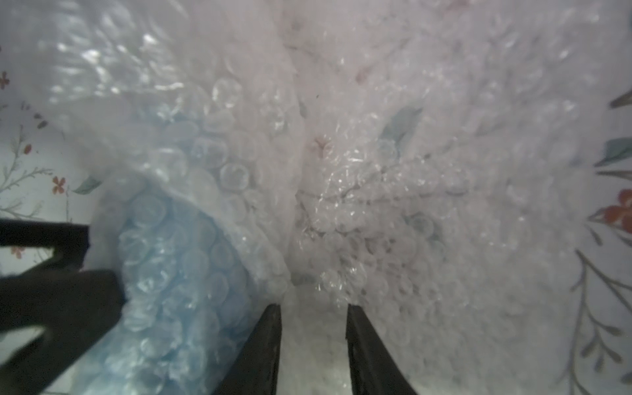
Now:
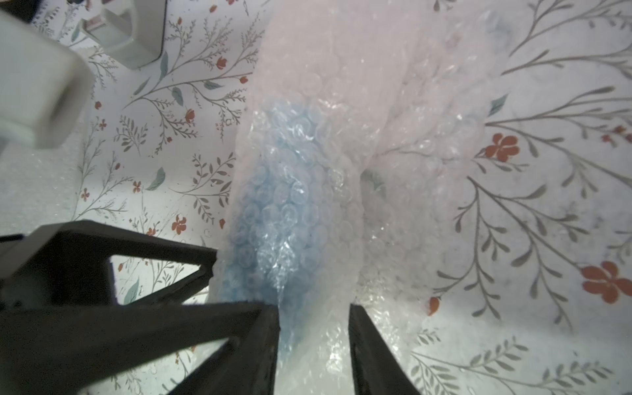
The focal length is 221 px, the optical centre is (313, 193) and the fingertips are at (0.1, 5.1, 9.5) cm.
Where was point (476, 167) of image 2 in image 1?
[587, 234]
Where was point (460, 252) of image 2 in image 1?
[544, 353]
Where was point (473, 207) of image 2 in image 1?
[575, 292]
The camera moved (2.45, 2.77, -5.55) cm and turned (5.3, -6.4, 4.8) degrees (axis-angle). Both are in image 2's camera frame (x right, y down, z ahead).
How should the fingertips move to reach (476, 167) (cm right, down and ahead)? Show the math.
In image 1: (587, 234)
Lens distortion: small
Without the rotation = (587, 234) rotated by (-5.3, 6.4, -4.8) degrees = (671, 236)
Shift in x = 671 - 476 = 195 px
Pixels from centre = 671 - 313 = 358 px
Depth = (focal length * move right - pixels from centre * move ahead) / shift = (221 * 2.45 - 358 * (-5.55)) / 195 = (541.45 - (-1986.9)) / 195 = 2528.35 / 195 = 13.0 cm
Right of the camera = (x - centre x) * depth / focal length = (476 - 313) * 13.0 / 221 = 9.6 cm
Down from the camera = (y - centre y) * depth / focal length = (167 - 193) * 13.0 / 221 = -1.5 cm
Offset = (right, down, depth) - fingertips = (9.6, -1.5, 13.0) - (0.1, 5.1, 9.5) = (9.5, -6.6, 3.5) cm
Between the fingers? no
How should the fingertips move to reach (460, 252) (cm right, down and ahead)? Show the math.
In image 1: (544, 353)
Lens distortion: small
Without the rotation = (544, 353) rotated by (-5.3, 6.4, -4.8) degrees = (643, 388)
Shift in x = 643 - 460 = 183 px
Pixels from centre = 643 - 313 = 330 px
Depth = (focal length * move right - pixels from centre * move ahead) / shift = (221 * 2.45 - 330 * (-5.55)) / 183 = (541.45 - (-1831.5)) / 183 = 2372.95 / 183 = 13.0 cm
Right of the camera ≈ 8.7 cm
Down from the camera ≈ 3.2 cm
Offset = (right, down, depth) - fingertips = (8.7, 3.2, 13.0) - (0.1, 5.1, 9.5) = (8.6, -1.9, 3.5) cm
Between the fingers? no
